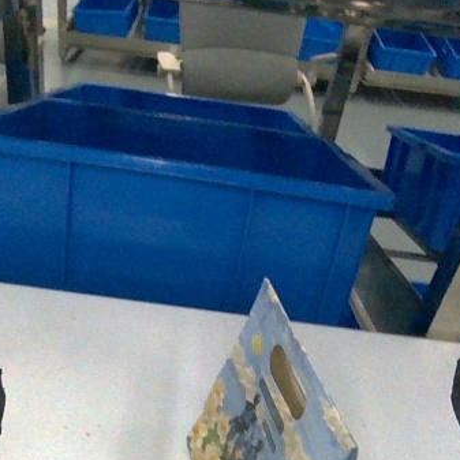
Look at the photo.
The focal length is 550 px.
<question>Report the depth value at the bag @ (272, 452). (in centimetres) Format: JSON</question>
<answer>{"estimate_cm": 30.2}</answer>
<question>Compared with the jaws, is the bag @ (272, 452) on the left or the right? Format: JSON</question>
<answer>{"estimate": "right"}</answer>
<question>Would the jaws have to travel up or down in the wrist-cam image to be aimed directly at the bag @ (272, 452)? Format: JSON</question>
<answer>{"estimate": "down"}</answer>
